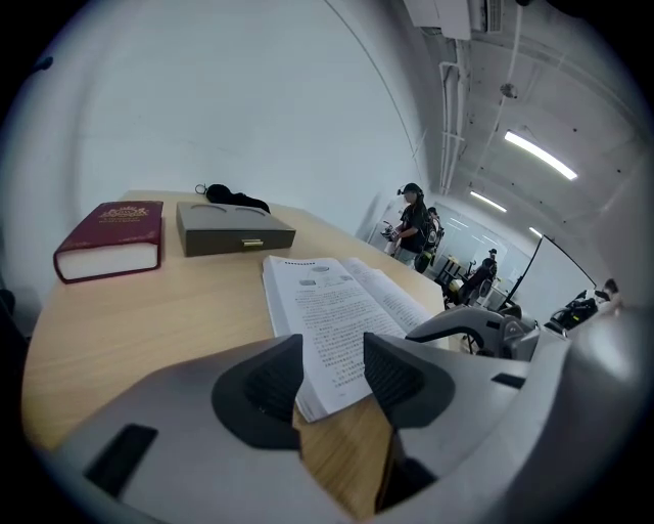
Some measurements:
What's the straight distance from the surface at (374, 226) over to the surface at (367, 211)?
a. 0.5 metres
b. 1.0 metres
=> a
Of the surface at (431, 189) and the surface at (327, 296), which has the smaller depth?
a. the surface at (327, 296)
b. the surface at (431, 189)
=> a
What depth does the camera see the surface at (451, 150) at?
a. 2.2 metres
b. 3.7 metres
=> a
